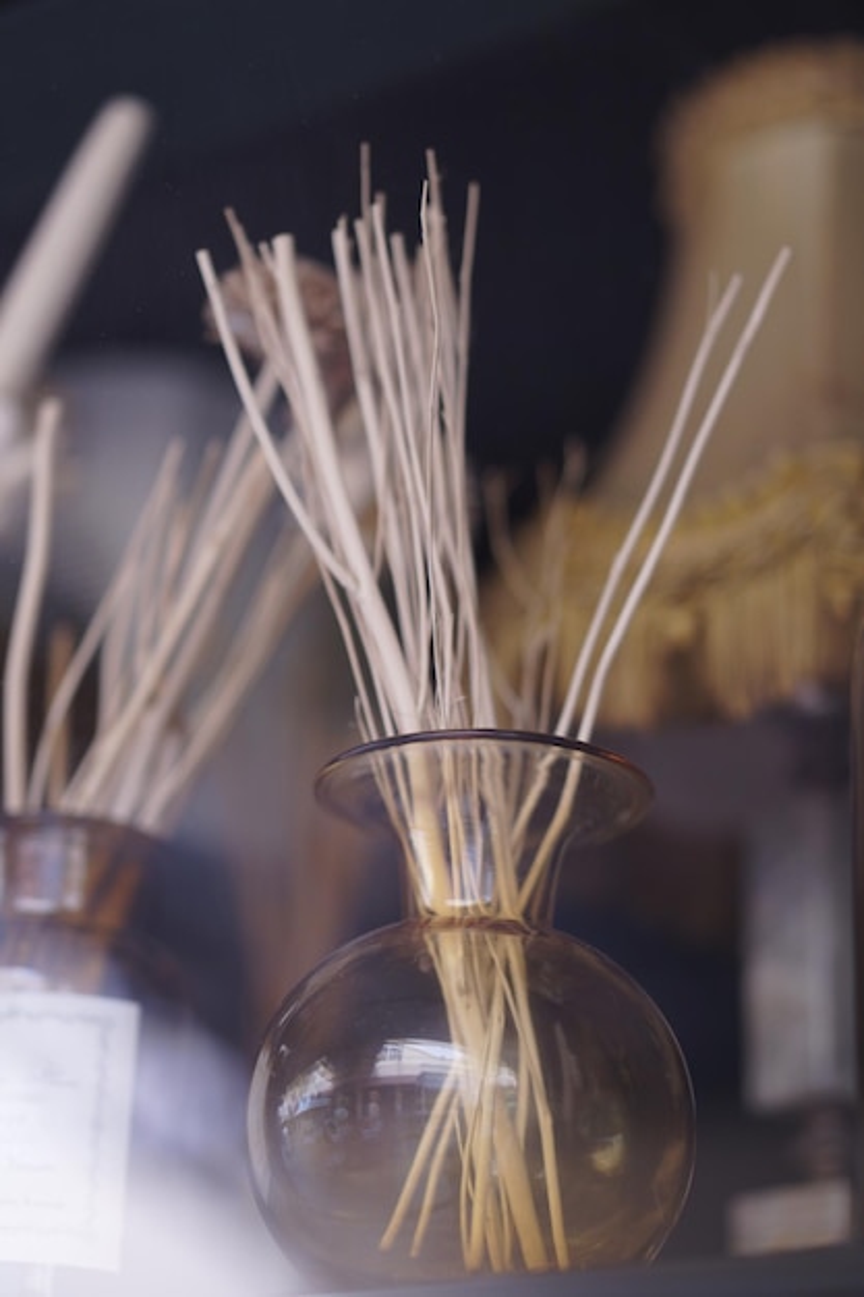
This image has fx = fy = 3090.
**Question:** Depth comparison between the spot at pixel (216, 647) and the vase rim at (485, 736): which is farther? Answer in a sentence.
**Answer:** The spot at pixel (216, 647), it's more distant.

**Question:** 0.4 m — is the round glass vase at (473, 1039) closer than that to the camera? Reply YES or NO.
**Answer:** NO.

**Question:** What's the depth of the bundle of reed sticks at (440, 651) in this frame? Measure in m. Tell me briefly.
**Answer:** Depth: 0.764 m.

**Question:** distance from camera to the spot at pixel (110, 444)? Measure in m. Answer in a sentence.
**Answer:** That's 0.907 m.

